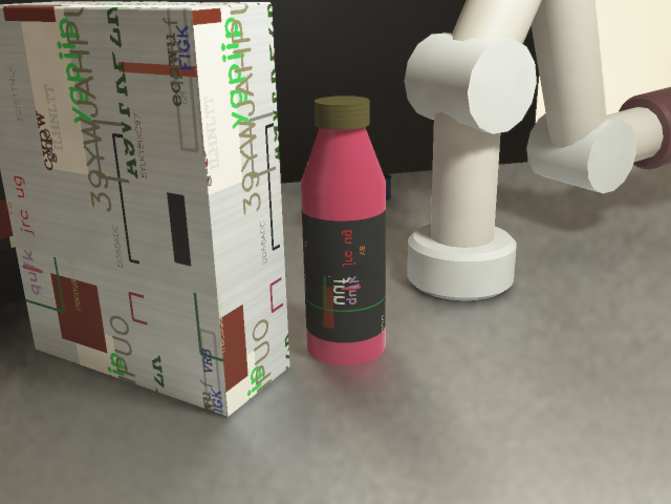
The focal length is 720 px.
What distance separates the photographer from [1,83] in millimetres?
380

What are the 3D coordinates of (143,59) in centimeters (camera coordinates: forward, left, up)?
(32.4, 8.7, 8.7)

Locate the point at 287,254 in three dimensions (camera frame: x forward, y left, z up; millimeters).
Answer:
(590, 39, -2)

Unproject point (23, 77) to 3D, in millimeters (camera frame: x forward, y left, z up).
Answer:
(369, 160, 90)

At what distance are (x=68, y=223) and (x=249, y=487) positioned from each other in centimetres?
17.4

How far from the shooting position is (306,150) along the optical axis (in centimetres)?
112.6

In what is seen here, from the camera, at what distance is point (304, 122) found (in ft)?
3.640

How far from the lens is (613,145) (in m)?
0.571

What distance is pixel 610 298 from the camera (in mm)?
499

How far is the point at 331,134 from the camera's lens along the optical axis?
0.385 metres

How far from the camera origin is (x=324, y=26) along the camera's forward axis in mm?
1066

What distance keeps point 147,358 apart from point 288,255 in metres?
0.212

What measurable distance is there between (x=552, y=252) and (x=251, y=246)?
0.307 m

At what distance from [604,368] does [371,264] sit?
148 mm

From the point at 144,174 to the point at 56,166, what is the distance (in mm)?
64

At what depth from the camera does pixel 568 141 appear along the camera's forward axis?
0.572 meters

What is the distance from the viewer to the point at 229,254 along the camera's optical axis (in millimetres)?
352

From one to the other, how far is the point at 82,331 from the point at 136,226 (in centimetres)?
9.2
